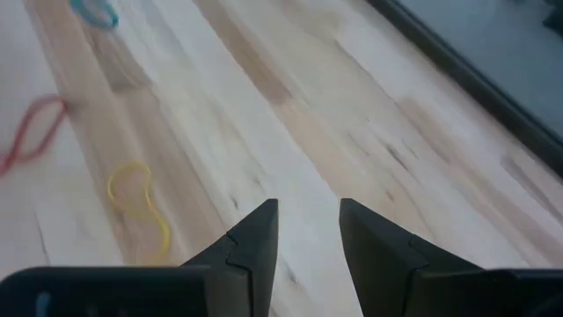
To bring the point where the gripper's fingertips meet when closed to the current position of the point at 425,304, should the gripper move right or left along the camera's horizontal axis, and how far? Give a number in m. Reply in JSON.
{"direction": "right", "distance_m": 0.017}

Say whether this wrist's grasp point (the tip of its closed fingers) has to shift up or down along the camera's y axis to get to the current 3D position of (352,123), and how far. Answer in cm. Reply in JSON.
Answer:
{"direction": "up", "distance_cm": 5.7}

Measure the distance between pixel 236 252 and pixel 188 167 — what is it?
204 mm

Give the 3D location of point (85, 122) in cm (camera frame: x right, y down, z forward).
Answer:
(-18.2, -3.5, 26.4)

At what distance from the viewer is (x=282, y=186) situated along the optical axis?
10.16 inches

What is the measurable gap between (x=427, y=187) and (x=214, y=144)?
208 mm

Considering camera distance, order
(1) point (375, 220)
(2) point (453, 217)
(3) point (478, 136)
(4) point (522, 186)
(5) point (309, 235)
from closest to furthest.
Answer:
(1) point (375, 220), (5) point (309, 235), (2) point (453, 217), (4) point (522, 186), (3) point (478, 136)

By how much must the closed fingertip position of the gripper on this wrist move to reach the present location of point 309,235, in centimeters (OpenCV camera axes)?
(1.2, 4.4, 13.1)

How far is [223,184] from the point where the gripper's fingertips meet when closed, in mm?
156

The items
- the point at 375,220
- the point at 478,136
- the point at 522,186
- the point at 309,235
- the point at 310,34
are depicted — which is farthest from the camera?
the point at 310,34

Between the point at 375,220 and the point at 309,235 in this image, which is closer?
the point at 375,220

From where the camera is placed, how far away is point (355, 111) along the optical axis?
0.311 m

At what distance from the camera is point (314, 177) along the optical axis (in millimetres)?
266

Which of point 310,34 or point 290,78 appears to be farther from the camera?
point 310,34

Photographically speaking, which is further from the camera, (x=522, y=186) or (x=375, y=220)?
(x=522, y=186)

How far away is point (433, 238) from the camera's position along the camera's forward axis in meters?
0.253

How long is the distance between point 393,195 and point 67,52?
36.5 centimetres

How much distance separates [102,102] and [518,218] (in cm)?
41.7

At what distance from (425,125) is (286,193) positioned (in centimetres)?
17.7

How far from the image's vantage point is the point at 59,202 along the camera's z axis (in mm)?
227

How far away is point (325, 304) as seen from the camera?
21.6 cm

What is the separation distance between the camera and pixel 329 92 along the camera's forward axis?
0.319m

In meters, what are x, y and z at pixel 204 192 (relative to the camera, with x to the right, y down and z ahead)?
(-0.067, 0.027, 0.246)

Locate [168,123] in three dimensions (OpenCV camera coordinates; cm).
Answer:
(-10.9, -3.5, 27.4)

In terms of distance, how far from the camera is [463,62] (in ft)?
1.150

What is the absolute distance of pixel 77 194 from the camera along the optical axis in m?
0.232

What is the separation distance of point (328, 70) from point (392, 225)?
0.283m
